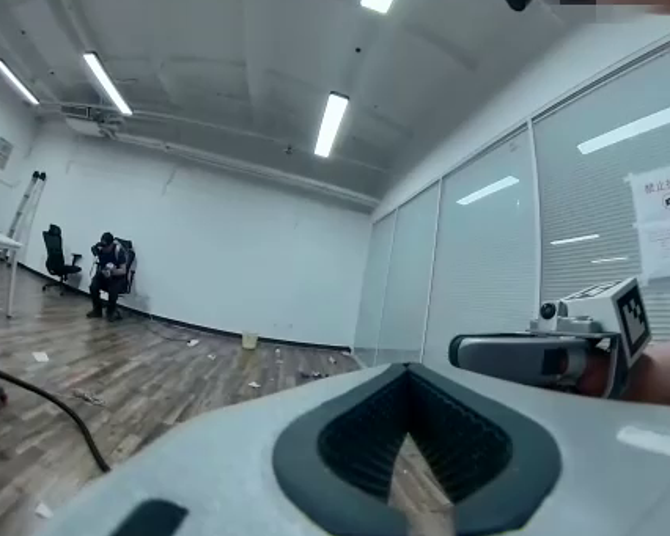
camera-to-point (209,326) distance = 3.82 m
point (203,406) depth estimate = 1.74 m
distance camera to point (209,230) = 3.91 m
extra depth of point (356,148) over point (474,197) = 2.31 m
est. distance point (340,172) to point (203,406) = 3.79 m
point (340,172) depth (from camera) = 4.07 m
range to point (257,63) = 2.66 m
